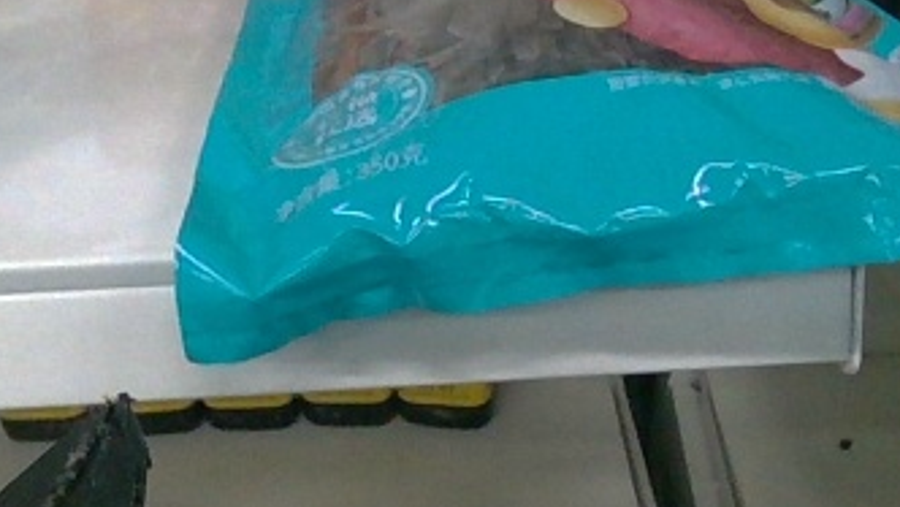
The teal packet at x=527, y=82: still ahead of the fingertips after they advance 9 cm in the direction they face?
Yes
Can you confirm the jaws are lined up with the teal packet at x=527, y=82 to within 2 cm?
No
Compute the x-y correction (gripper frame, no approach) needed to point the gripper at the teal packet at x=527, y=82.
Right: 0.2 cm / down: 3.7 cm
